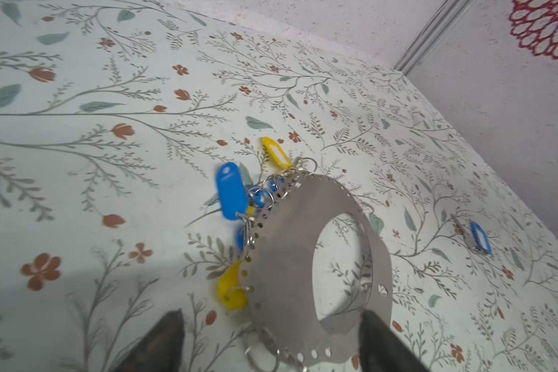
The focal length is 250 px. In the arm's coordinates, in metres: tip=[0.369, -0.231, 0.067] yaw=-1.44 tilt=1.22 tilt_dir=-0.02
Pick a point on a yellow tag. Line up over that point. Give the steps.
Yellow tag: pixel (274, 149)
Going straight down, the gripper lands at: (219, 356)
Gap right in the picture ≈ 0.032 m
Gap up in the picture ≈ 0.165 m
Picture right, in the arm's axes = (cos(yaw), sin(yaw)) = (cos(-1.44), sin(-1.44)) = (0.130, -0.991)
Picture up, in the arm's axes = (-sin(yaw), cos(yaw)) = (0.991, 0.130)
Move = gap right * picture right + gap up * picture up = 0.032 * (0.130, -0.991) + 0.165 * (0.991, 0.130) = (0.168, -0.010) m
Goal = tip + move = (0.369, -0.231) + (0.168, -0.010) = (0.537, -0.241) m
Distance to move = sqrt(0.168^2 + (-0.010)^2) = 0.168 m
Lined up to begin with (within 0.02 m)? 0.168 >= 0.02, so no
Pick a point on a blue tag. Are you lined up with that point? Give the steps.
Blue tag: pixel (229, 184)
Going straight down, the gripper lands at: (219, 356)
Gap right in the picture ≈ -0.009 m, ignoring height (the point only appears right of the landing spot because of the viewpoint)
Gap up in the picture ≈ 0.109 m
Picture right, in the arm's axes = (cos(yaw), sin(yaw)) = (cos(-1.44), sin(-1.44)) = (0.130, -0.991)
Picture up, in the arm's axes = (-sin(yaw), cos(yaw)) = (0.991, 0.130)
Move = gap right * picture right + gap up * picture up = -0.009 * (0.130, -0.991) + 0.109 * (0.991, 0.130) = (0.107, 0.023) m
Goal = tip + move = (0.369, -0.231) + (0.107, 0.023) = (0.476, -0.208) m
Distance to move = sqrt(0.107^2 + 0.023^2) = 0.109 m
Lined up (within 0.02 m)? 0.109 >= 0.02, so no
